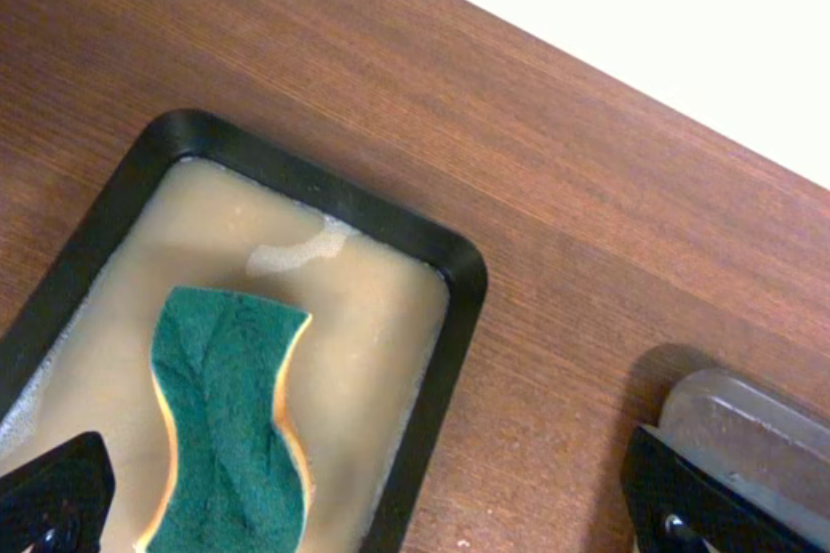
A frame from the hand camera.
The left-right offset of the small tray near column 186, row 135 with respect to the end effector is 10cm to the left.
The remaining forward travel before the fingers are even with the green waisted sponge near column 232, row 512 is 8cm.
Relative to my fingers, the green waisted sponge near column 232, row 512 is on my left.
Counting only the direction the gripper points, the small tray near column 186, row 135 is ahead of the jaw tips by 21cm.
To aim directly at the green waisted sponge near column 232, row 512, the end effector must shift, in its own camera frame, down.
